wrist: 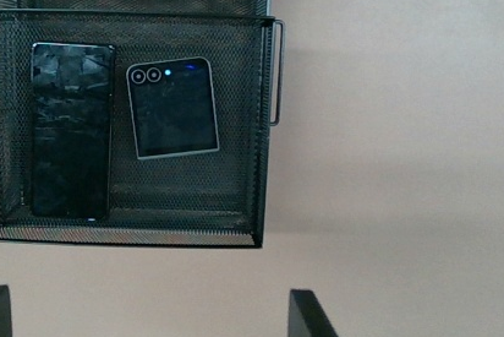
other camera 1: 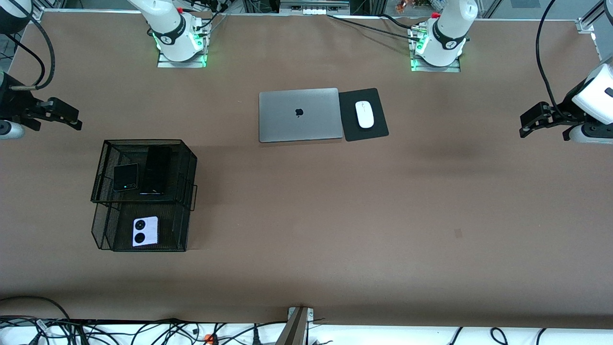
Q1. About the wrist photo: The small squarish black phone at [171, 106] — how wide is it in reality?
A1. 7.1 cm

